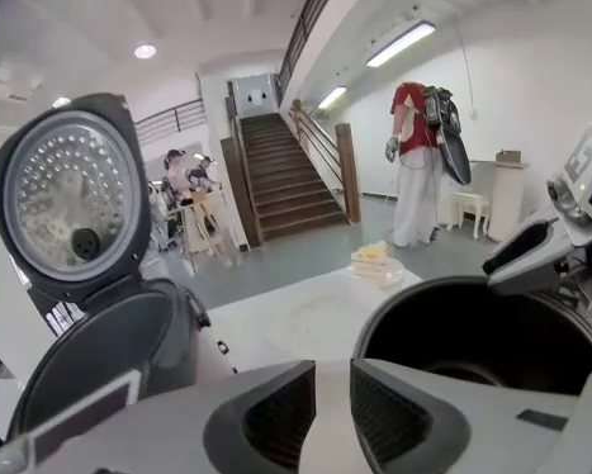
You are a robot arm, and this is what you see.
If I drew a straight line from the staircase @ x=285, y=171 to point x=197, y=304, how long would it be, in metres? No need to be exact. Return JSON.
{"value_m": 3.5}
